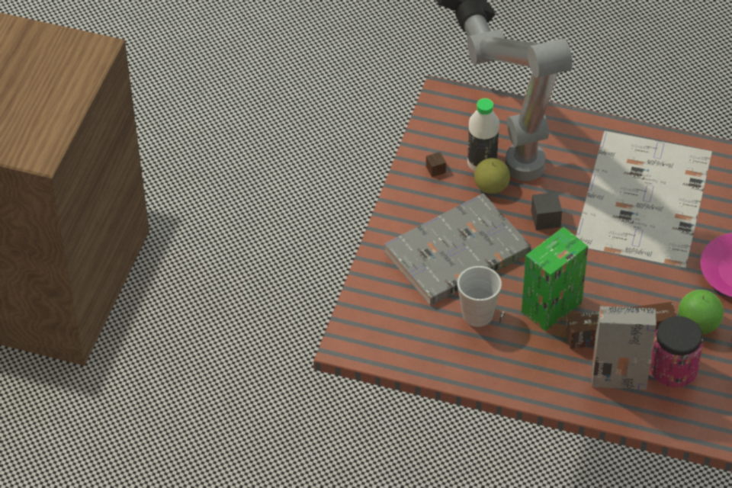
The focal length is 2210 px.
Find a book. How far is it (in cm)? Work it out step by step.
Position in the image: (456, 247)
Edge pixels: (405, 276), (509, 221)
Size in pixels = sqrt((509 - 405)**2 + (276 - 221)**2) = 118 px
Physical size ~ 22.8 cm
Distance from the camera = focal length * physical size / size in pixels = 2210 * 22.8 / 118 = 427.0 cm
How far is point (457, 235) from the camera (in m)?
4.08
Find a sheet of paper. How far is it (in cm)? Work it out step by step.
Position in the image: (643, 198)
Edge pixels: (589, 186), (698, 210)
Size in pixels = sqrt((698 - 589)**2 + (210 - 186)**2) = 112 px
Physical size ~ 20.9 cm
Distance from the camera = focal length * physical size / size in pixels = 2210 * 20.9 / 112 = 412.4 cm
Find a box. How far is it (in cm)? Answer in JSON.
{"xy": [554, 278], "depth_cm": 386.3}
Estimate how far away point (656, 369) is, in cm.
387.0
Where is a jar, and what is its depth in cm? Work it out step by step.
Position in the image: (676, 351)
Edge pixels: (671, 385), (682, 316)
Size in pixels = sqrt((682 - 671)**2 + (385 - 316)**2) = 70 px
Physical size ~ 12.5 cm
Distance from the camera = focal length * physical size / size in pixels = 2210 * 12.5 / 70 = 394.6 cm
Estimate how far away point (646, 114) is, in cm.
548.9
